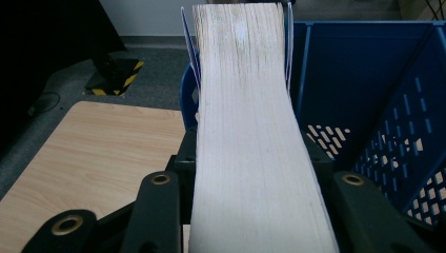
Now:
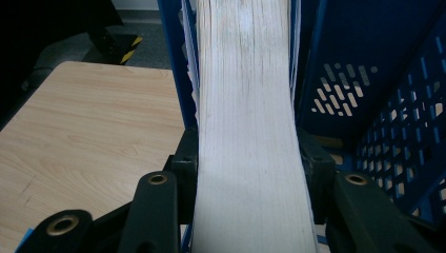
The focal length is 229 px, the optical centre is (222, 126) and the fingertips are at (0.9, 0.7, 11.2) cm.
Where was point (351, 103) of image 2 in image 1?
[336, 145]
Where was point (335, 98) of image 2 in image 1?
[322, 141]
